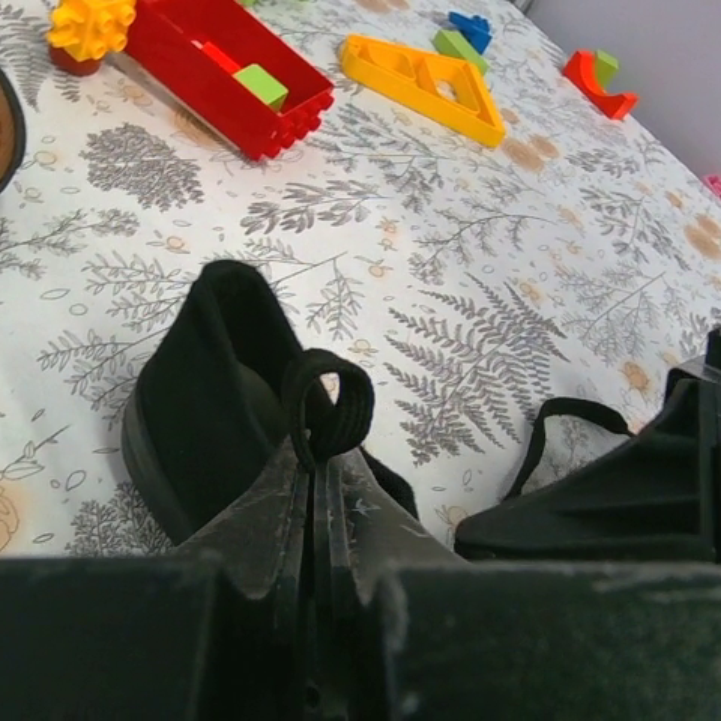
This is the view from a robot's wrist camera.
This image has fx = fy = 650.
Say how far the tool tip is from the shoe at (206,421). 2.1in
